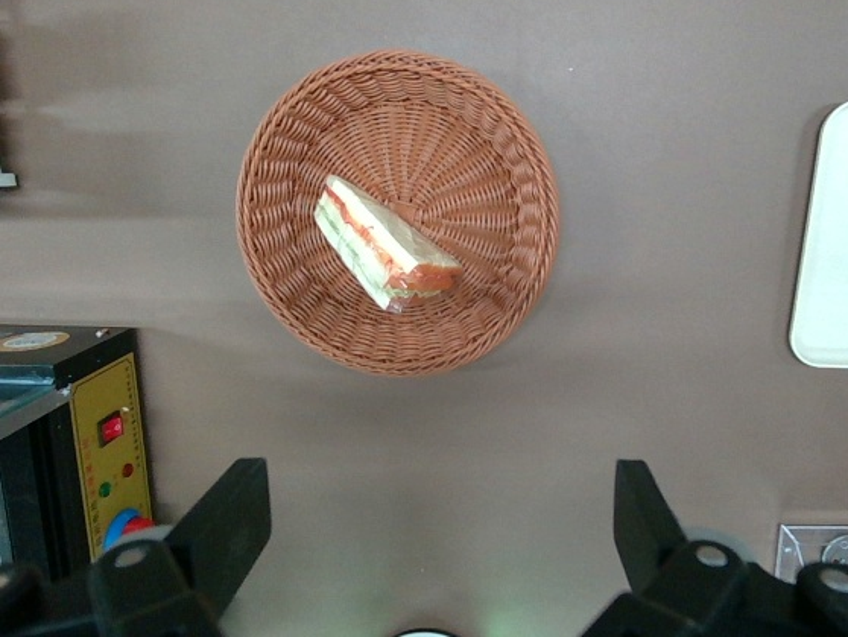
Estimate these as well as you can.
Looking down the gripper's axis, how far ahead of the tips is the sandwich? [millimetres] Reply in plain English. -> 334 mm ahead.
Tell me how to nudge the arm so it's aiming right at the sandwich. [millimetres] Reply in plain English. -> Correction is 74 mm left and 27 mm up.
